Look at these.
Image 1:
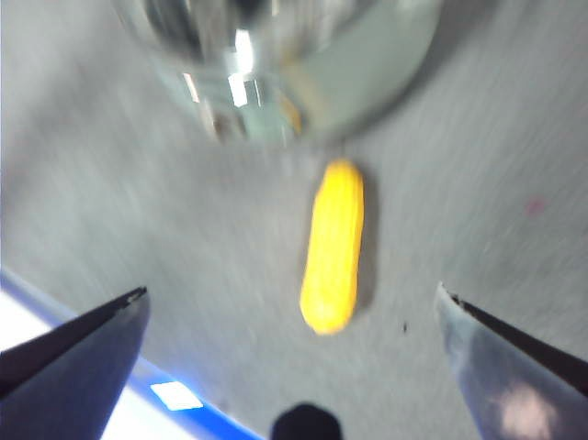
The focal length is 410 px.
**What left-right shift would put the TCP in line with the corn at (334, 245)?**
24 mm to the right

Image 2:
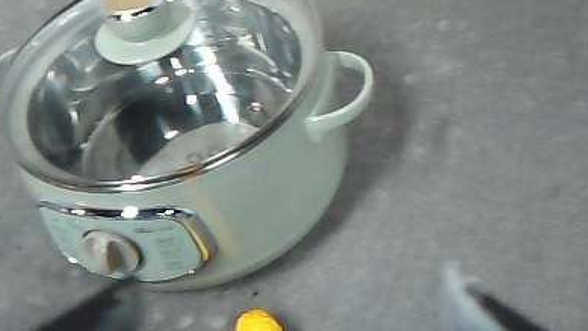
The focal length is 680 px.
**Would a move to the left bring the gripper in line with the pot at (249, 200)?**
Yes

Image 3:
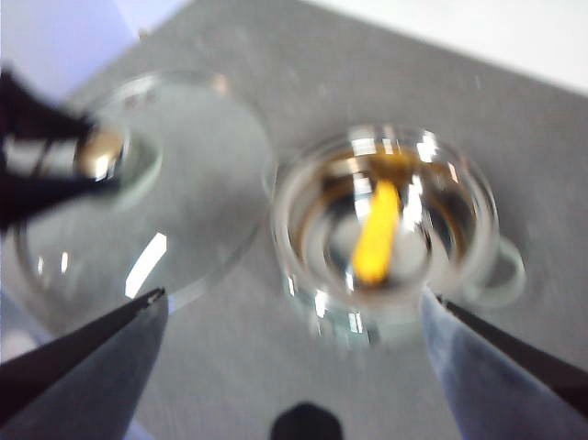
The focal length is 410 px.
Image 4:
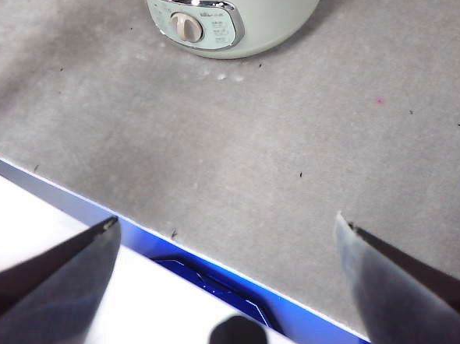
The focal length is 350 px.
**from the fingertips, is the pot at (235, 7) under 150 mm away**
No

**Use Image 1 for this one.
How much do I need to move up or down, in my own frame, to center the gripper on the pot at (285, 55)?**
74 mm up

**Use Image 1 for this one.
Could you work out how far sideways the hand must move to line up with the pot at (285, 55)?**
10 mm to the left

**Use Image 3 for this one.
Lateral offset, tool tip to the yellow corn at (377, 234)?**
90 mm to the right

